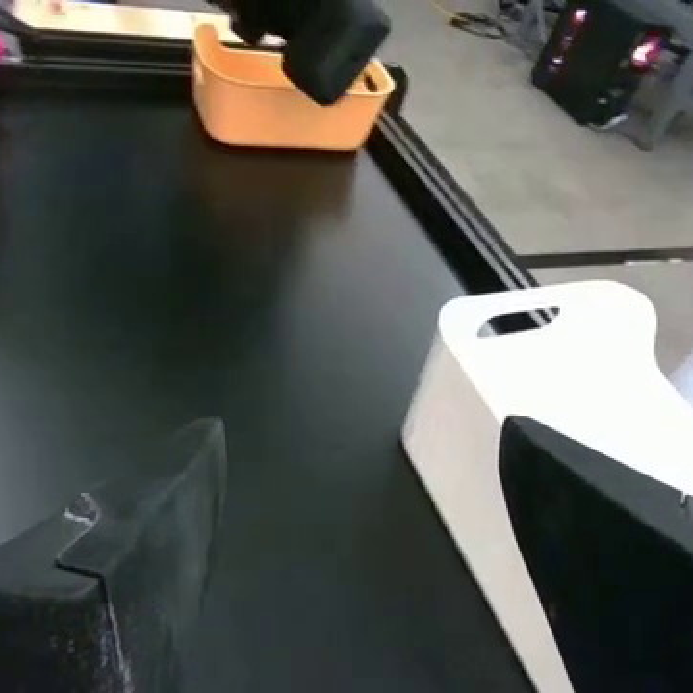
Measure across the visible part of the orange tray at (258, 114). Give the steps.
Physical span ≈ 14.5 cm
Edges: (194, 79), (375, 117)
Apparent span = √((375 − 194)² + (117 − 79)²) = 185 px
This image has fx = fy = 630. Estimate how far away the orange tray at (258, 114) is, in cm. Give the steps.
Depth = focal length × physical span ÷ apparent span = 630 × 14.5 ÷ 185 = 49.4 cm
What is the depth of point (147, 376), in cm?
32.6
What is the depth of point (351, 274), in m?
0.426
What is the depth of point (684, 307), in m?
2.090
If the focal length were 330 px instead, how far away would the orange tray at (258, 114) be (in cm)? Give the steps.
Depth = focal length × physical span ÷ apparent span = 330 × 14.5 ÷ 185 = 25.9 cm
